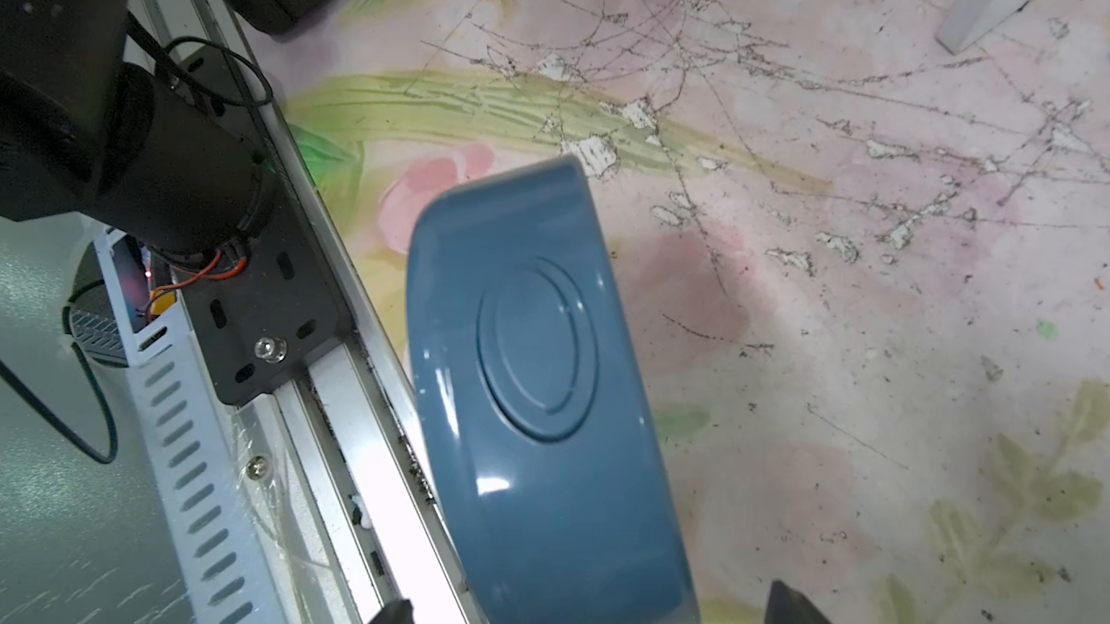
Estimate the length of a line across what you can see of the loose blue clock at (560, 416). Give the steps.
Real span ≈ 3.9 cm
Edge pixels: (425, 453), (645, 393)
Apparent span = sqrt((645 - 425)^2 + (453 - 393)^2) = 228 px
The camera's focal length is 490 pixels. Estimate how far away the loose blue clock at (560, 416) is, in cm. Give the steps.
Distance = focal length * real span / apparent span = 490 * 3.9 / 228 = 8.4 cm
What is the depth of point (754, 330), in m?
0.201
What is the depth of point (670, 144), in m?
0.226
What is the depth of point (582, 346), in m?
0.082
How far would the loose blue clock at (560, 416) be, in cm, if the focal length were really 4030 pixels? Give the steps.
Distance = focal length * real span / apparent span = 4030 * 3.9 / 228 = 68.9 cm
